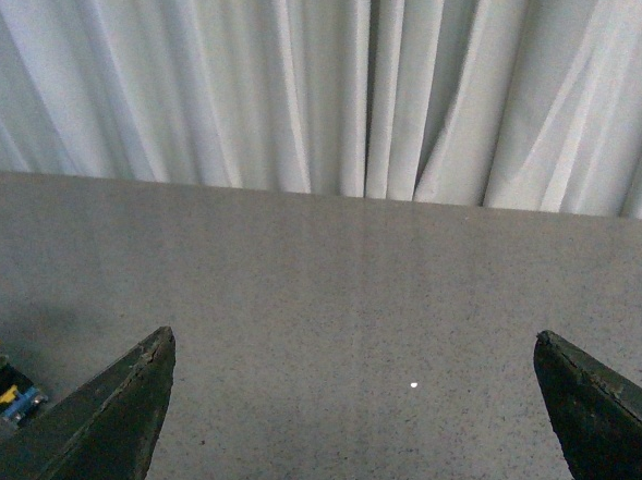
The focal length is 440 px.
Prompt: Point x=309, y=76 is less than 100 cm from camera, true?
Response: Yes

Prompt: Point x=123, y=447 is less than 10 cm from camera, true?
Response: Yes

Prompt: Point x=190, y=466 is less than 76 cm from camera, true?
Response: Yes

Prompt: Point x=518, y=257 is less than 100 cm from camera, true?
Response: Yes

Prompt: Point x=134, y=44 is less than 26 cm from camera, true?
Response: No

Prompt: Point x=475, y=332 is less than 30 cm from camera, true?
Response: No

